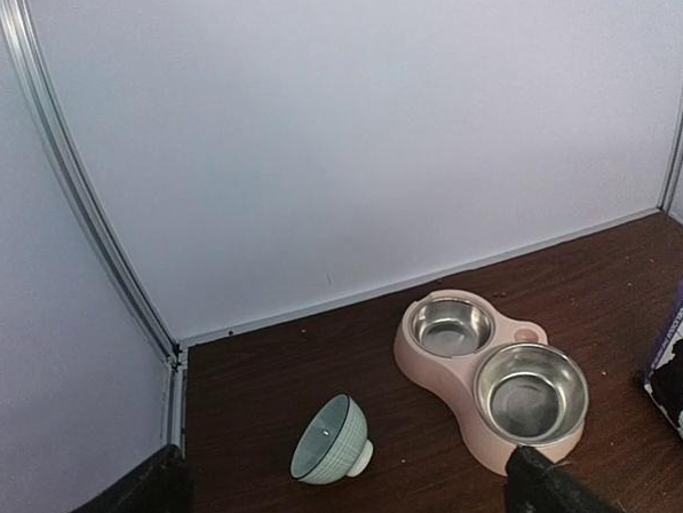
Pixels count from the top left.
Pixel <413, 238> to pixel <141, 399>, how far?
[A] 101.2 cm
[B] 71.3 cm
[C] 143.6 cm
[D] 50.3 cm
D
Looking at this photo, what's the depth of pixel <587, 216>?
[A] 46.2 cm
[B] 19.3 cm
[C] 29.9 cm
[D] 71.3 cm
D
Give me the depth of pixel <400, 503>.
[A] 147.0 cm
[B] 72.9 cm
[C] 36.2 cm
C
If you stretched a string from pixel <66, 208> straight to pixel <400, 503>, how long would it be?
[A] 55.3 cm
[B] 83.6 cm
A
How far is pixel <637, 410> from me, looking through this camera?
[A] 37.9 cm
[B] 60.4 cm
A
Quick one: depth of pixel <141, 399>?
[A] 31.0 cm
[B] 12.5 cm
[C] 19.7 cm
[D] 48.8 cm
D
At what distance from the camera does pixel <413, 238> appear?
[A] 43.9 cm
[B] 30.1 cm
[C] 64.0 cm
C
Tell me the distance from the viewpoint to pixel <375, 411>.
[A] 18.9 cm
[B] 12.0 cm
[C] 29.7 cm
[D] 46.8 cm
D
